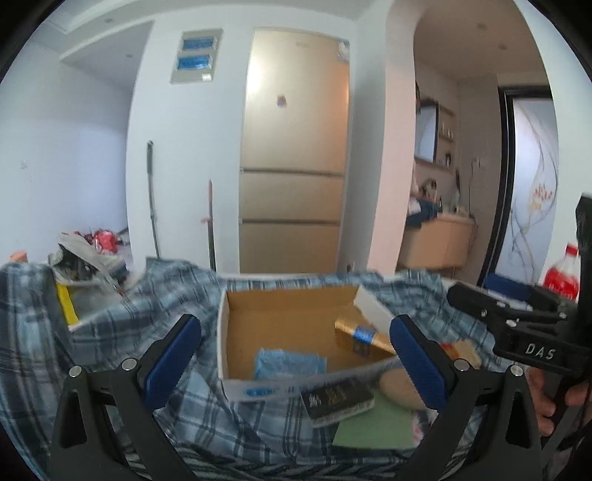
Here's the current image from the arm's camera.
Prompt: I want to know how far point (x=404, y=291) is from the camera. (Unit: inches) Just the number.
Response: 16.9

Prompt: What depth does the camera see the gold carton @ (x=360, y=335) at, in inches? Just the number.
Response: 9.9

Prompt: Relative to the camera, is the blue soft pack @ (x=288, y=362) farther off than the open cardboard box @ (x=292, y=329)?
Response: No

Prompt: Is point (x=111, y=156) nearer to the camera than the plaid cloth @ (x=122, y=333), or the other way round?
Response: plaid cloth @ (x=122, y=333)

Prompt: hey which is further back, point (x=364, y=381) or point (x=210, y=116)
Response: point (x=210, y=116)

